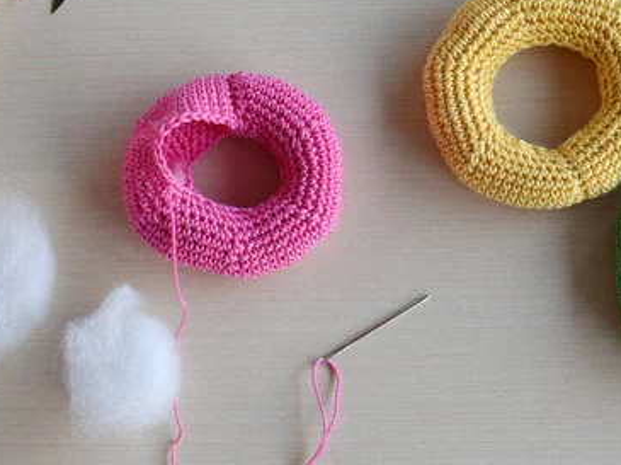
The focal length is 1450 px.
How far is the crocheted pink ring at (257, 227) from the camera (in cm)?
51.5
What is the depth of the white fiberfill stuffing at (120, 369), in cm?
51.4
